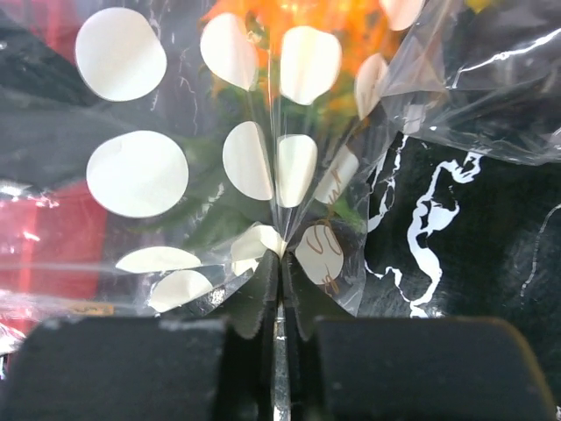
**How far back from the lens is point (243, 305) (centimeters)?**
8.8 centimeters

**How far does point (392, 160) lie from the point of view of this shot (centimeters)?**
21.4 centimeters

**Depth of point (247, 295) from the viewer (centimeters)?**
9.6 centimeters

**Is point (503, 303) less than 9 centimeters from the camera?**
No

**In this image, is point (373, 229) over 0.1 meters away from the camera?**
Yes

